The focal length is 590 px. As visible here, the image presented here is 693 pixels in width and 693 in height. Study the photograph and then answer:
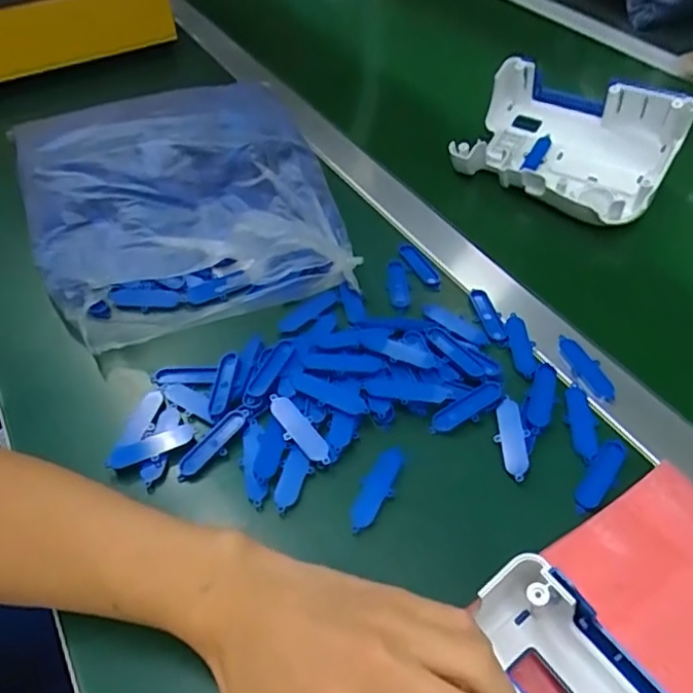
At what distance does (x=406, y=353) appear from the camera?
0.417 metres

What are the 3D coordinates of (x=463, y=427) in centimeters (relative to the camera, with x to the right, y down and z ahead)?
(7.7, 5.3, 38.7)

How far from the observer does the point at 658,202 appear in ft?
1.788

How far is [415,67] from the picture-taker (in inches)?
46.67

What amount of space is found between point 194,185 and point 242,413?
242 mm

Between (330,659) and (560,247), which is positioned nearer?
(330,659)

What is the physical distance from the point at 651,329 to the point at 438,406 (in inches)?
11.96

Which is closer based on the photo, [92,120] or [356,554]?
[356,554]

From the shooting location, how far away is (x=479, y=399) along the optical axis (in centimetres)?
39.3

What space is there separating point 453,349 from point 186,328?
7.91 inches

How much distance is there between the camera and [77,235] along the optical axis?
0.508m

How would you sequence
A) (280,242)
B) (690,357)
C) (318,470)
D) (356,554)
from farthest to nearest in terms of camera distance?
(690,357) > (280,242) > (318,470) > (356,554)

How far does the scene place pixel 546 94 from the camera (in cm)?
60.4

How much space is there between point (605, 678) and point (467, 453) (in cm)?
14.3

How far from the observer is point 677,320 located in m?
0.566

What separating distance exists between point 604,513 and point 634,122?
1.327 ft

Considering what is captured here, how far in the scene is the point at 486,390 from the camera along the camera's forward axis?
395 mm

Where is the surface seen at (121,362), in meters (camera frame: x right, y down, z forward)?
(-0.173, 0.012, 0.455)

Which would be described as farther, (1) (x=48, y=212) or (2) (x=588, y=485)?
(1) (x=48, y=212)

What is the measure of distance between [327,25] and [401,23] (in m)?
0.163

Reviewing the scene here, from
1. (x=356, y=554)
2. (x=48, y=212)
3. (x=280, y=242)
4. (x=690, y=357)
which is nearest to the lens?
(x=356, y=554)

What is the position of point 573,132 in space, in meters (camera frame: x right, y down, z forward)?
(0.227, -0.215, 0.591)

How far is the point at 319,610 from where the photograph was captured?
258mm
